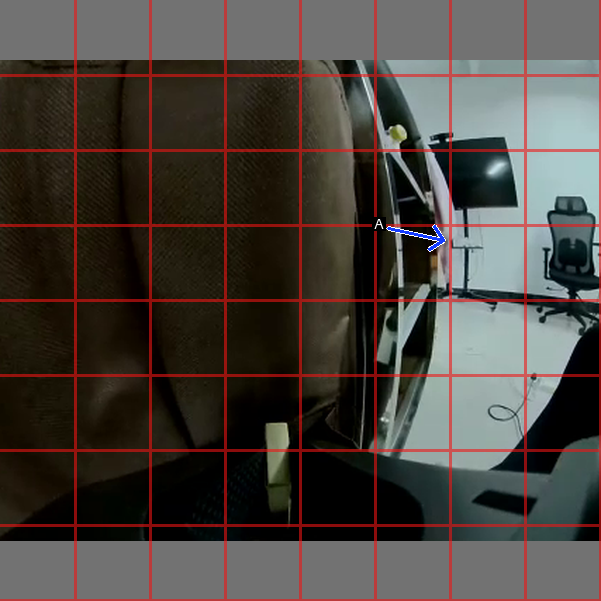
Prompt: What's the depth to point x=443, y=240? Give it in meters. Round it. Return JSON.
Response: {"answer_m": 0.91}

